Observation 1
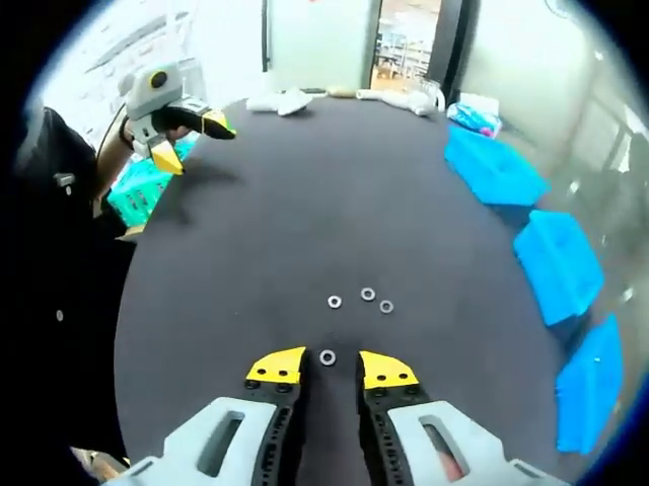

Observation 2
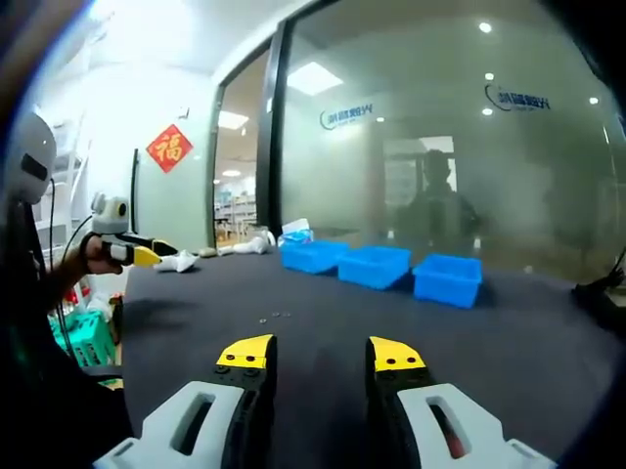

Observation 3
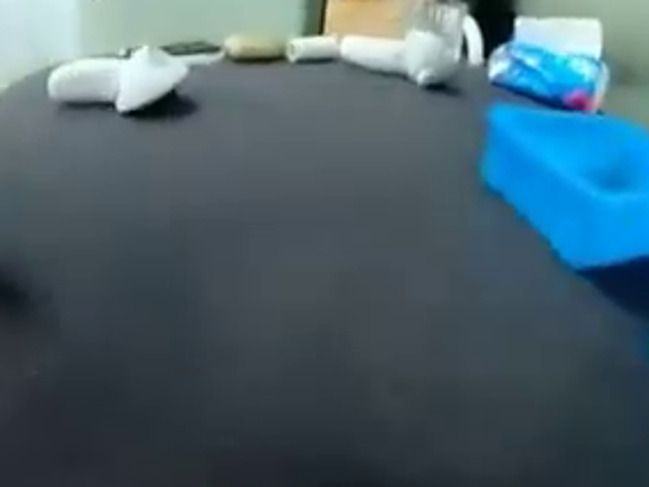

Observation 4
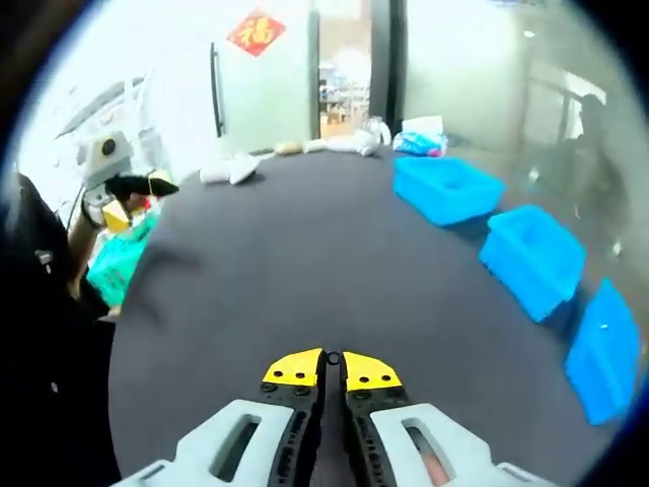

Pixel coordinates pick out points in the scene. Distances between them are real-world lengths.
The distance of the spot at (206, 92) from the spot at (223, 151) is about 518 mm.
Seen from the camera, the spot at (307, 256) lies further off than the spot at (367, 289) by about 32 mm.
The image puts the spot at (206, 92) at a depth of 1029 mm.
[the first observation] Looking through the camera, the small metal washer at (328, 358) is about 123 mm away.
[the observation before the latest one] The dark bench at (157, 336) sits 194 mm from the camera.
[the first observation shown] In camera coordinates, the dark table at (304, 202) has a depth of 199 mm.
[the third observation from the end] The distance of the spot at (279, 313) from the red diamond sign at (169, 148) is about 1812 mm.
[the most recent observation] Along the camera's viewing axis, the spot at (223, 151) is 1379 mm out.
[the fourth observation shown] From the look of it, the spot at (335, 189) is 330 mm from the camera.
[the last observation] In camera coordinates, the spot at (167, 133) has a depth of 1114 mm.
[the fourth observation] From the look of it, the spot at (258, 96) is 1184 mm from the camera.
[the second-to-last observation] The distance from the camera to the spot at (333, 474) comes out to 151 mm.
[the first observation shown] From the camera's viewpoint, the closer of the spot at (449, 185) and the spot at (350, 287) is the spot at (350, 287).
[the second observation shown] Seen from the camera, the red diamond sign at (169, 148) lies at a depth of 1270 mm.
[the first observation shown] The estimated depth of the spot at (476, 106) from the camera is 360 mm.
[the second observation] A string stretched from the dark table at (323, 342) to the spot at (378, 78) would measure 827 mm.
